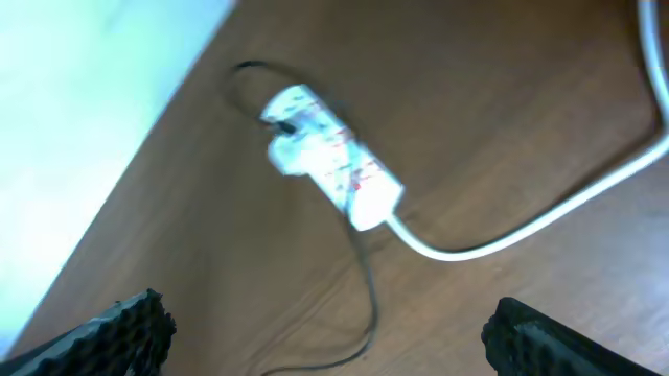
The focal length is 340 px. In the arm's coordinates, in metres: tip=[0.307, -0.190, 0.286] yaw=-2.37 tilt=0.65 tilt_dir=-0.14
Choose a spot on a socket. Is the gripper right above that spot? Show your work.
Socket: pixel (329, 157)
Spot straight below the gripper: (450, 238)
Gap right in the picture ~ -0.130 m
Gap up in the picture ~ 0.092 m
Picture right, in the arm's axes = (cos(yaw), sin(yaw)) = (cos(-2.37), sin(-2.37)) = (-0.717, -0.697)
Picture up, in the arm's axes = (-sin(yaw), cos(yaw)) = (0.697, -0.717)
Move = gap right * picture right + gap up * picture up = -0.130 * (-0.717, -0.697) + 0.092 * (0.697, -0.717) = (0.157, 0.025) m
Goal = tip + move = (0.307, -0.190) + (0.157, 0.025) = (0.464, -0.165) m
Distance to move = sqrt(0.157**2 + 0.025**2) = 0.159 m
Lined up (within 0.02 m)? 0.159 >= 0.02, so no
